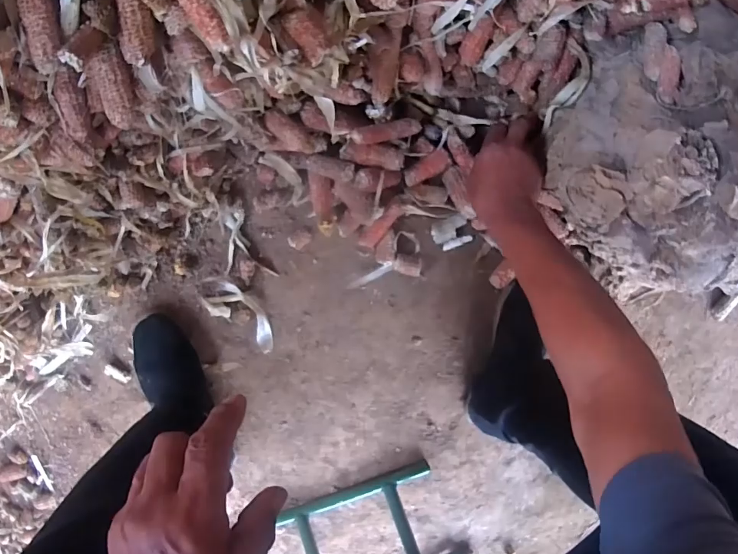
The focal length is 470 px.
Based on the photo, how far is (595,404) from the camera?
0.326 meters

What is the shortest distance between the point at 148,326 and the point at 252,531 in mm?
459

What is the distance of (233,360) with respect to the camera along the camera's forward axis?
658 millimetres

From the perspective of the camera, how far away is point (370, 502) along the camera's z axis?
73.2 centimetres

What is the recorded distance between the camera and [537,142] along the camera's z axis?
603 millimetres

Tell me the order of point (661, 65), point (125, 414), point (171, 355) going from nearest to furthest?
point (661, 65), point (171, 355), point (125, 414)

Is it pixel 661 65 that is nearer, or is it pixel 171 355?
pixel 661 65

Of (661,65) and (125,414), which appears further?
(125,414)

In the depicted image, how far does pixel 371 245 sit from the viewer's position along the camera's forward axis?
25.45 inches

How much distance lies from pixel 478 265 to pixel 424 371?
0.181 meters

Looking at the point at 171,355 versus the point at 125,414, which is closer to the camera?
the point at 171,355

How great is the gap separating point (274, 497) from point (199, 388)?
0.423 meters

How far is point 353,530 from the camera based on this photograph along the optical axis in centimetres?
72.9

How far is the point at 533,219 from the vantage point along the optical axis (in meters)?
0.494

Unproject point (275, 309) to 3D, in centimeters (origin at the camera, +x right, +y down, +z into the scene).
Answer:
(-13.4, 4.5, 66.5)

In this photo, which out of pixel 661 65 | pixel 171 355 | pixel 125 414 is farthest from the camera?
pixel 125 414

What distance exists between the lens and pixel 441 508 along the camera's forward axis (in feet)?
2.468

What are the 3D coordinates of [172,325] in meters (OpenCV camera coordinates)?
(-0.267, 0.058, 0.601)

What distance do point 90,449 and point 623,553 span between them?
2.626 feet

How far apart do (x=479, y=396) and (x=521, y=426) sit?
0.090 metres

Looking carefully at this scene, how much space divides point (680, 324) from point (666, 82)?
517 millimetres

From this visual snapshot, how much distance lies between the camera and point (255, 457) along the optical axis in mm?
701

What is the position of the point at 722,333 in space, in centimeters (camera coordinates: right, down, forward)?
(70.6, 8.8, 75.0)
